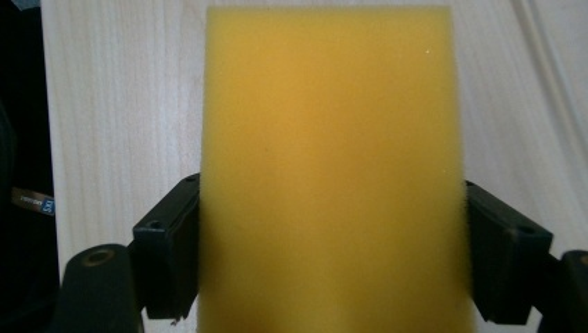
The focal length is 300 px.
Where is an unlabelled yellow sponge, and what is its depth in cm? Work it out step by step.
Position in the image: (332, 167)
Edges: (201, 169), (462, 169)
Apparent span = 462 - 201 = 261 px
True span ≈ 6.1 cm
Distance = focal length × true span / apparent span = 300 × 6.1 / 261 = 7.0 cm
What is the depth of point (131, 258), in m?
0.06
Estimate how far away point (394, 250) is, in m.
0.07
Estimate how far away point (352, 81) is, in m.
0.07
